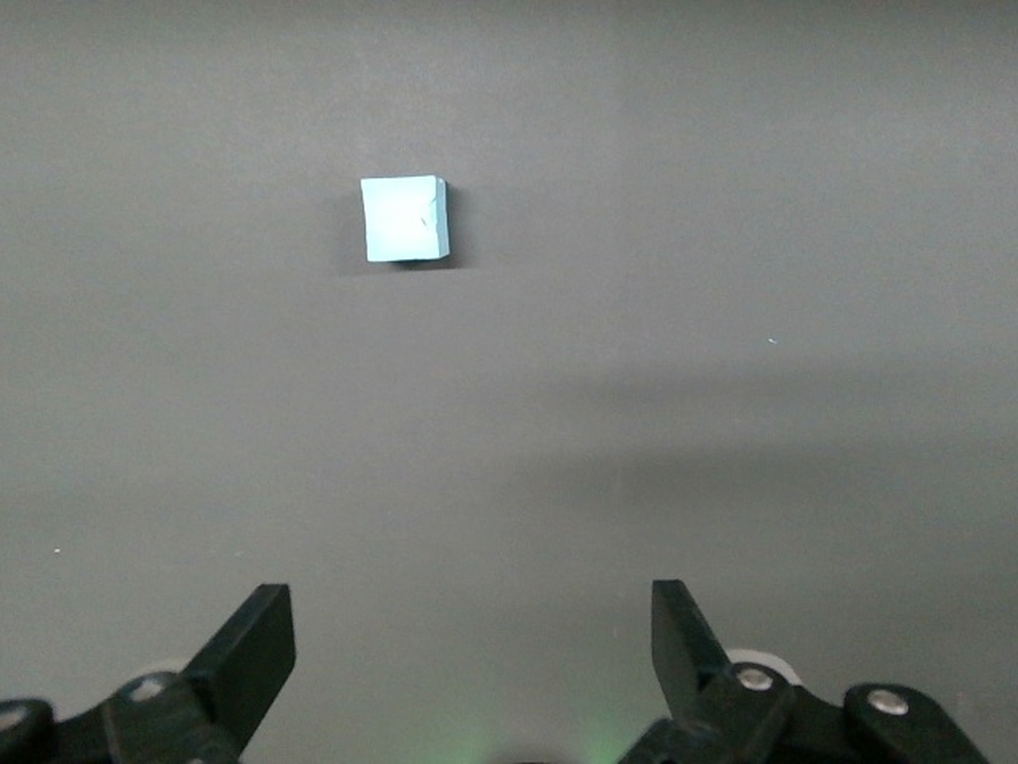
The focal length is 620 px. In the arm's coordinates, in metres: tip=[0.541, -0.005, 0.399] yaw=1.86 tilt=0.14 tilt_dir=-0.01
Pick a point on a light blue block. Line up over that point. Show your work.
Light blue block: pixel (404, 207)
Spot straight below the gripper: (520, 360)
Offset right in the image: about -0.085 m
Offset up in the image: about 0.131 m
Image right, in the arm's axes = (cos(yaw), sin(yaw)) = (cos(1.86), sin(1.86)) = (-0.285, 0.958)
Image up, in the arm's axes = (-sin(yaw), cos(yaw)) = (-0.958, -0.285)
Move = offset right * image right + offset up * image up = -0.085 * (-0.285, 0.958) + 0.131 * (-0.958, -0.285) = (-0.101, -0.119) m
New position = tip + move = (0.541, -0.005) + (-0.101, -0.119) = (0.440, -0.124) m
Length of the move = sqrt((-0.101)^2 + (-0.119)^2) = 0.156 m
Lined up already (within 0.02 m)? 0.156 >= 0.02, so no
